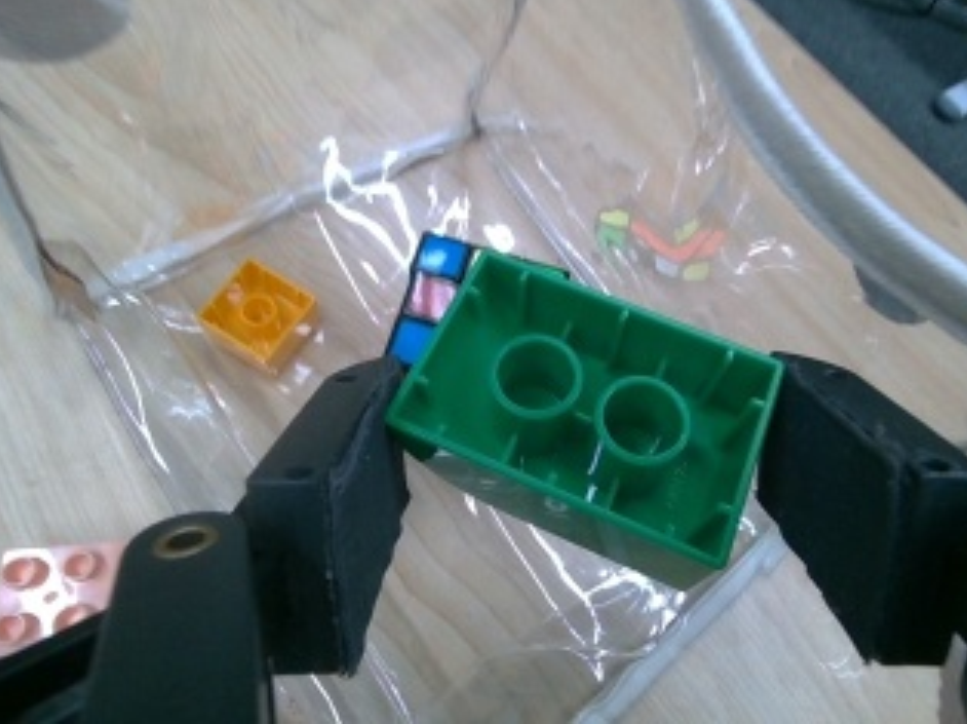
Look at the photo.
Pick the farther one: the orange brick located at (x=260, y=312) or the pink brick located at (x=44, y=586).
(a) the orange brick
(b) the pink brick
a
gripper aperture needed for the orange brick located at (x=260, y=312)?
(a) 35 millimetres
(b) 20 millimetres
a
